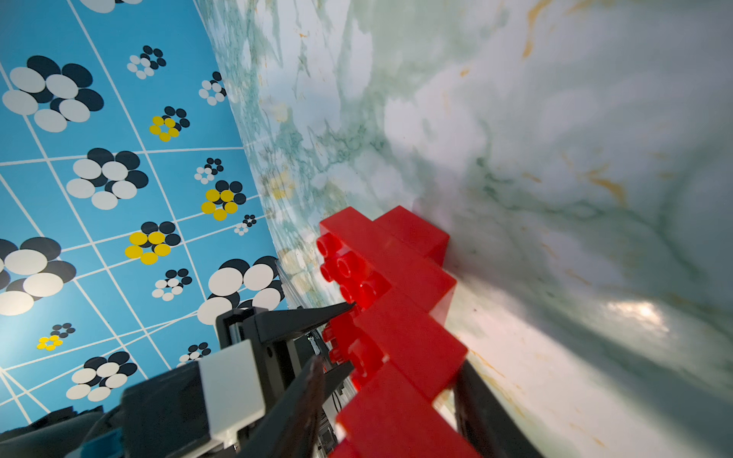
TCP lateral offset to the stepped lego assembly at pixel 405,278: 0.9 centimeters to the right.
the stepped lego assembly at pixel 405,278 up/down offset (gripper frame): 2.7 centimeters up.
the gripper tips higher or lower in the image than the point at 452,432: Higher.
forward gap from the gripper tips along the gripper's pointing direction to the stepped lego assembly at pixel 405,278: 1.7 centimeters.
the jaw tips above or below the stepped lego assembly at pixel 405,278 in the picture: Below.
